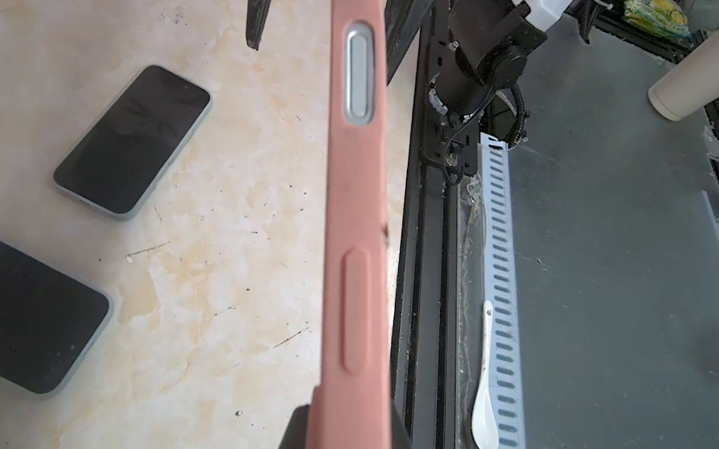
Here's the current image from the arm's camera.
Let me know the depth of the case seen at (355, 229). 6.7 cm
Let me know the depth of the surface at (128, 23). 40.9 cm
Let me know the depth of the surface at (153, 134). 36.3 cm
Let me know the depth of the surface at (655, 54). 75.6 cm
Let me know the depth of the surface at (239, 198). 37.8 cm
